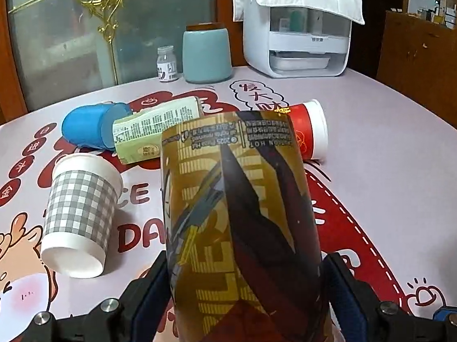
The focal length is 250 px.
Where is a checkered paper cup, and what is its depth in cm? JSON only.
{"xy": [87, 186], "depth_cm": 16.9}
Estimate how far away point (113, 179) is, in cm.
19.6
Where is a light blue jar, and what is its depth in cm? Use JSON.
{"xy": [206, 42], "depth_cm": 45.8}
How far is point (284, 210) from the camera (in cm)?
7.9
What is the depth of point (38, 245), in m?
0.19
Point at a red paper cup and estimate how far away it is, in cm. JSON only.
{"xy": [308, 120], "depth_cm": 25.0}
